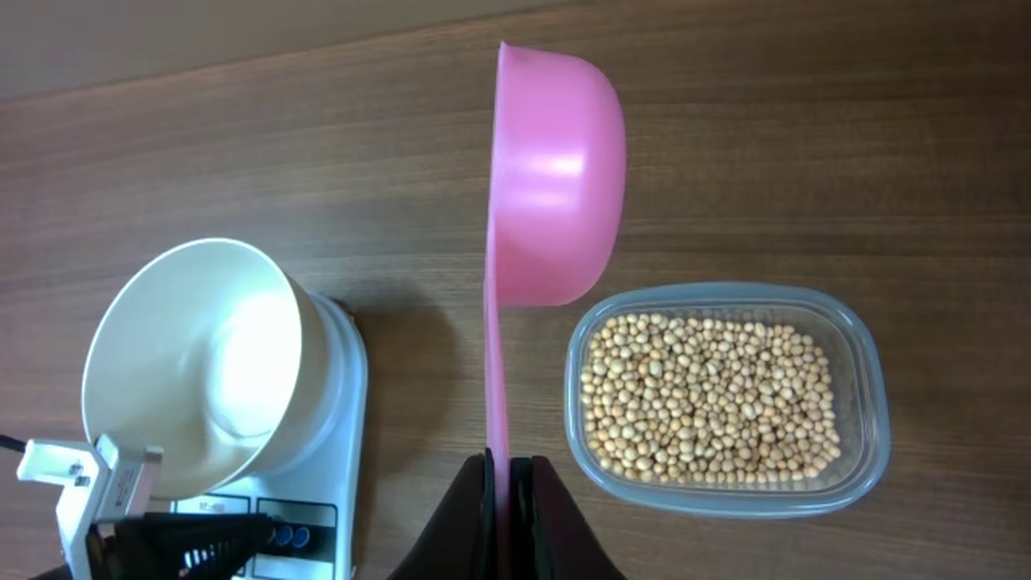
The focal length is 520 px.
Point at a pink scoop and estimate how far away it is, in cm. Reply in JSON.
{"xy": [559, 137], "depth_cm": 11.3}
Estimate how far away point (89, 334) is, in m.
0.49
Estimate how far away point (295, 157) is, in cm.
49.1
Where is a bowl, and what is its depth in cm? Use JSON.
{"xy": [728, 300], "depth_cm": 29.0}
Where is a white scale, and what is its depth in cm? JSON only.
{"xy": [306, 493], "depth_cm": 37.0}
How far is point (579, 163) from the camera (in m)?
0.11
